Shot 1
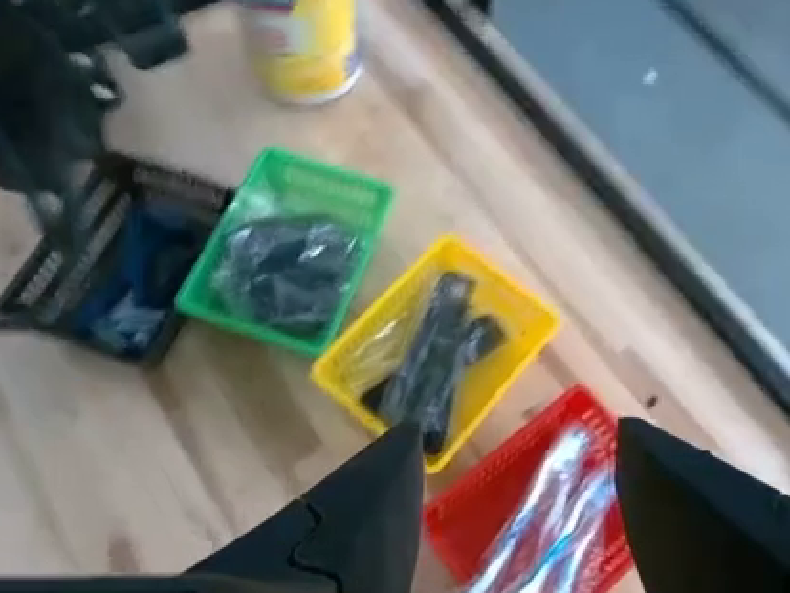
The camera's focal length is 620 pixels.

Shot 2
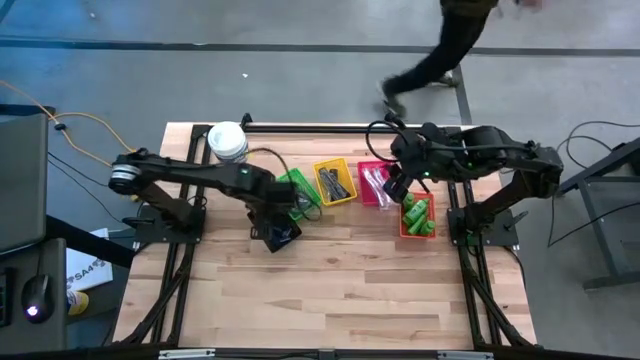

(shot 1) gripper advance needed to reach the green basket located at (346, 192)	0.413 m.
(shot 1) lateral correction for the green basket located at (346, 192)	Left.
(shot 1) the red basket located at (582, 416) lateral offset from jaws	Right 0.072 m.
